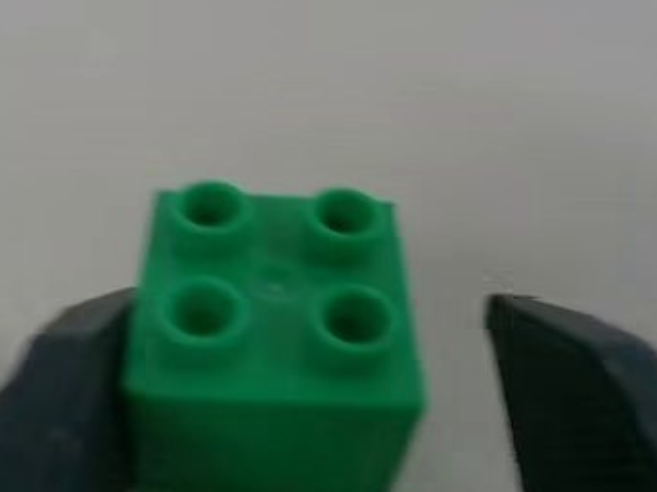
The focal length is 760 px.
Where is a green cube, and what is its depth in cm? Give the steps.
Position in the image: (272, 360)
Opposite edges: (125, 365), (424, 375)
Apparent span = √((424 - 125)² + (375 - 365)²) = 299 px
Actual span ≈ 3.2 cm
Depth = focal length × actual span / apparent span = 760 × 3.2 / 299 = 8.1 cm
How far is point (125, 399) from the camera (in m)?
0.081
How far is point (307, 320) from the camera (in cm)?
8.4
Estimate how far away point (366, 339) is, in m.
0.087
